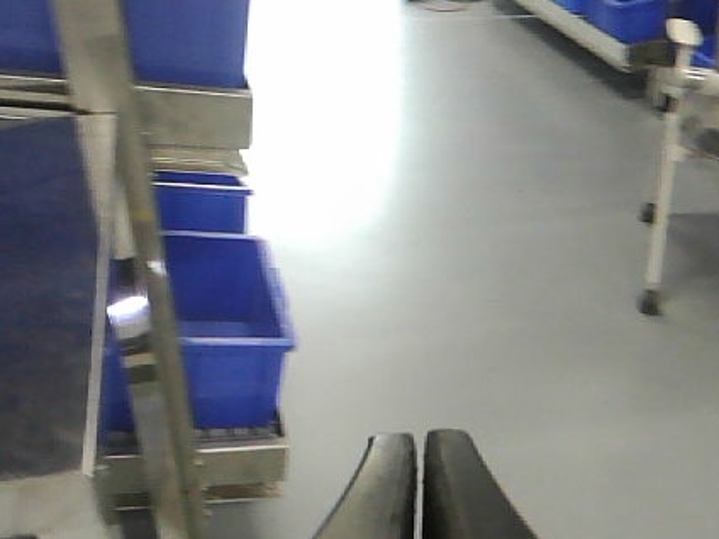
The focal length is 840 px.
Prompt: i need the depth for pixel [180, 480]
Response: 44.7 in, roughly.

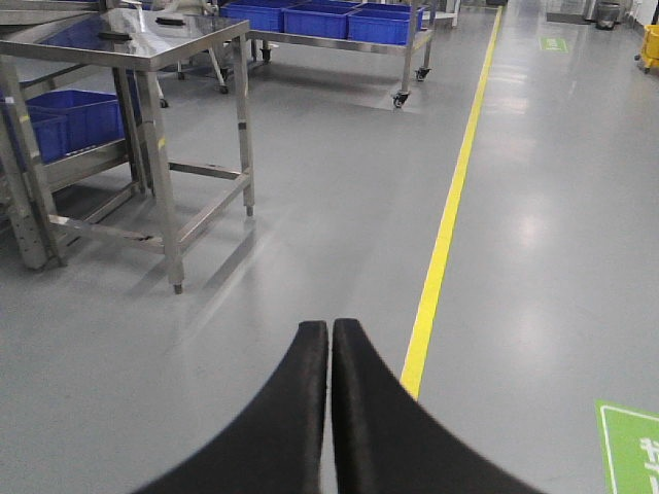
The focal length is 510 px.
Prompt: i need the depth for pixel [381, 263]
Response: 73.5 in, roughly.

